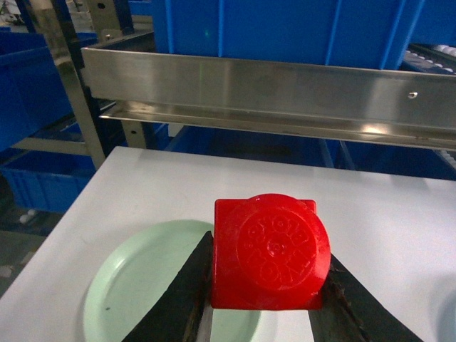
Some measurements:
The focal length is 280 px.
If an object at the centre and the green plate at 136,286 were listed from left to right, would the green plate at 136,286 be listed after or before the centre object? Before.
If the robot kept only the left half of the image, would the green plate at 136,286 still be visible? Yes.
